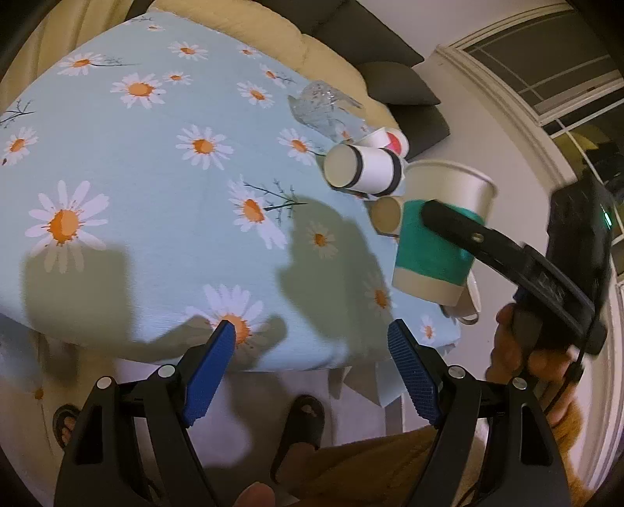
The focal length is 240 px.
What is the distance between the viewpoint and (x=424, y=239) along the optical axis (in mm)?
142

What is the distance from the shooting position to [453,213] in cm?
12.5

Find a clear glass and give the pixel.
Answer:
(324, 105)

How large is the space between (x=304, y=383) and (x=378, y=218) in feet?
1.78

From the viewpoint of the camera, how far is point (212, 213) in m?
0.17

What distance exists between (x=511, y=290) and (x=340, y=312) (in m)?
0.73

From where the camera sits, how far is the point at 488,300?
65.6 centimetres

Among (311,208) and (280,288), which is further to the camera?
(311,208)

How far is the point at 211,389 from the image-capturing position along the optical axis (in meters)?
0.08

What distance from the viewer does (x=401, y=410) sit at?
0.81m

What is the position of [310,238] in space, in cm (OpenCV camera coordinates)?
(-0.3, -2.2, 23.1)

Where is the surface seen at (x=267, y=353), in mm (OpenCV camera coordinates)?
(-32, 65, 160)

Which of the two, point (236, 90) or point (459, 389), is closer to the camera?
point (459, 389)

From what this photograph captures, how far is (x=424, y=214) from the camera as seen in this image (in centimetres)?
13.5

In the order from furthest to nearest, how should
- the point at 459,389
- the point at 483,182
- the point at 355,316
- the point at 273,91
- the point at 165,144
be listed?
the point at 273,91
the point at 355,316
the point at 165,144
the point at 483,182
the point at 459,389

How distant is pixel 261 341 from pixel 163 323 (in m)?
0.07

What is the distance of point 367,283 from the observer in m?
0.27

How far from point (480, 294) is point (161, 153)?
0.91 meters
